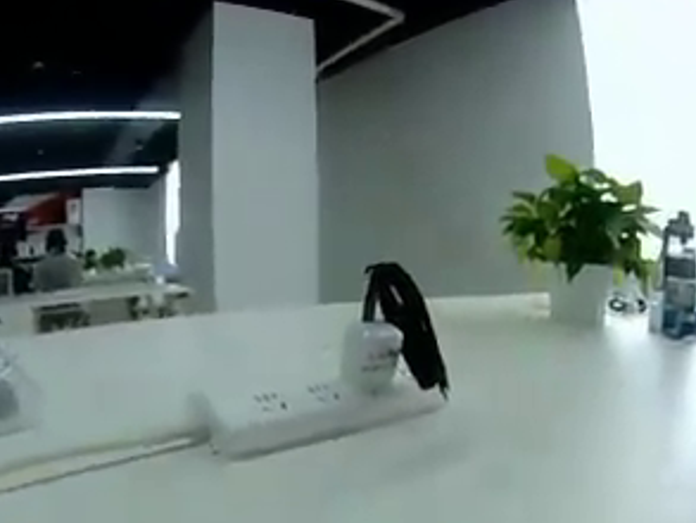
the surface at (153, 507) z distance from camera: 224 millimetres
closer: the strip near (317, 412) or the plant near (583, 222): the strip
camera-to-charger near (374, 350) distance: 376 millimetres
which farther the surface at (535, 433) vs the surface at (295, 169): the surface at (295, 169)
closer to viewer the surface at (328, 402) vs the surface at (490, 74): the surface at (328, 402)
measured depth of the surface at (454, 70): 3112 millimetres
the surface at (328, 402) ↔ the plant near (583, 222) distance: 834 millimetres
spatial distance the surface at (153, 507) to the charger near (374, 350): 203 millimetres
